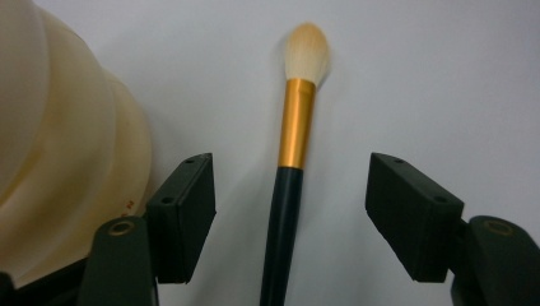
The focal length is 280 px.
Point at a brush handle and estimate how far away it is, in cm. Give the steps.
Position in the image: (287, 188)
Edges: (268, 235), (293, 239)
Size in pixels = sqrt((293 - 268)**2 + (239 - 235)**2) = 25 px
Physical size ~ 1.1 cm
Distance from the camera = focal length * physical size / size in pixels = 280 * 1.1 / 25 = 12.3 cm
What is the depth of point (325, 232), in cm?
12.9
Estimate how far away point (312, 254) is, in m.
0.13
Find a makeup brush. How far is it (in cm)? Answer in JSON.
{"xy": [308, 50], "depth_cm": 13.8}
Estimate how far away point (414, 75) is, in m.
0.15
